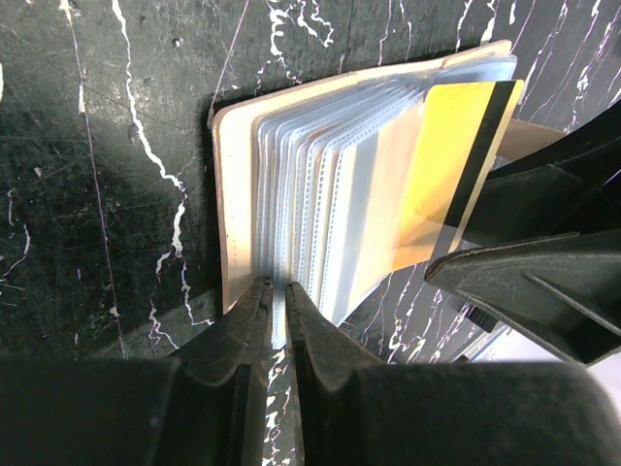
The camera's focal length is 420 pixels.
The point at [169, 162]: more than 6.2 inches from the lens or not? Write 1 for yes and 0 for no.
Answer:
0
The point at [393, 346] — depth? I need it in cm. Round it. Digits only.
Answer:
33
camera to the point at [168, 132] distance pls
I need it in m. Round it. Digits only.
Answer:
0.10
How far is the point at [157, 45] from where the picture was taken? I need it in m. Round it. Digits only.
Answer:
0.09
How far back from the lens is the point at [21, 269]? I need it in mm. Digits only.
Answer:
95
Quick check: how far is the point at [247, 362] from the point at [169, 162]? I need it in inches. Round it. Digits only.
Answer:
2
